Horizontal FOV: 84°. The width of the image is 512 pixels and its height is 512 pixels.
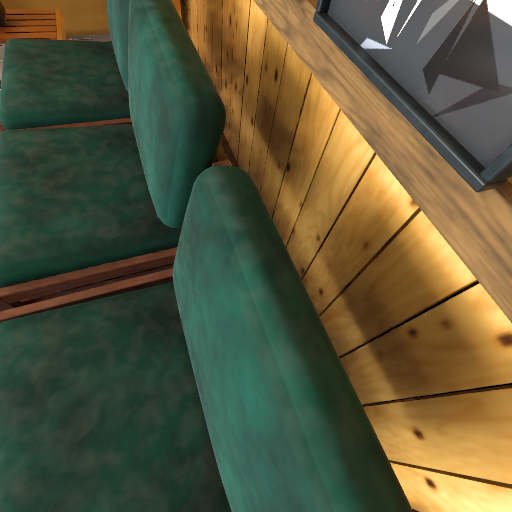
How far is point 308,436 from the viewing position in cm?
29.1

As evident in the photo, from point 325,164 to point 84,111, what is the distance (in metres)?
0.91

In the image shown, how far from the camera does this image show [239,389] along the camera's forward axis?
360mm

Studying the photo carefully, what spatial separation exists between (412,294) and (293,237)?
0.52m

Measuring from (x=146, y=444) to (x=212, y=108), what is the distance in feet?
2.16

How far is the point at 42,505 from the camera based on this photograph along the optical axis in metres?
0.49

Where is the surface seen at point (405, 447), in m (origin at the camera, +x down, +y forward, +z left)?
(0.480, 0.714, -0.375)

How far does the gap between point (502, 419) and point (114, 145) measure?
116.2cm

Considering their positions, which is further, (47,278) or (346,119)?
(47,278)

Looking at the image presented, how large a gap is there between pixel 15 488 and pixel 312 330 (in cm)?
60.0

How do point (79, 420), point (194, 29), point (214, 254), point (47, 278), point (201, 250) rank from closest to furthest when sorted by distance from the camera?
point (214, 254), point (201, 250), point (79, 420), point (47, 278), point (194, 29)

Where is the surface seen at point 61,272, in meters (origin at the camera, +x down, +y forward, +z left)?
(0.043, 0.748, 0.512)

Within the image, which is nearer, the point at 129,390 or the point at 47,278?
the point at 129,390

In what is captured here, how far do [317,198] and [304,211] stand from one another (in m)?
0.10

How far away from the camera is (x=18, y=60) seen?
109.4 cm

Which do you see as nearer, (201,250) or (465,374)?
(201,250)

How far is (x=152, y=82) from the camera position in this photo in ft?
1.90

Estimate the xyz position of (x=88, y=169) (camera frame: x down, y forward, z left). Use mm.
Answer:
(-261, 857, 505)

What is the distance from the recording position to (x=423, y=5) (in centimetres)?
35.2

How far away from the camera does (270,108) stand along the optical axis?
3.142ft

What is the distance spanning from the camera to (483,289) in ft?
1.42

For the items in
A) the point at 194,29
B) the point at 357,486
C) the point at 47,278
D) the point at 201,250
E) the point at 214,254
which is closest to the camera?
the point at 357,486

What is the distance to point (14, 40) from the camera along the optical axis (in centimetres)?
116.6
